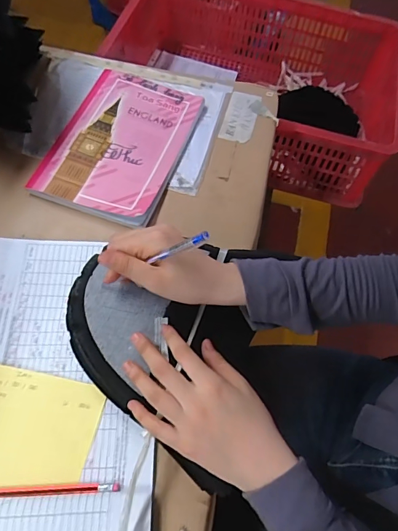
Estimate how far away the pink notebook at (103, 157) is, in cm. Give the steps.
Endpoints: (145, 80), (85, 212)
Actual span ≈ 21.1 cm
Apparent span = √((145 − 85)² + (212 − 80)²) = 145 px
Focal length ≈ 390 px
Distance from the camera = focal length × actual span ÷ apparent span = 390 × 21.1 ÷ 145 = 56.8 cm
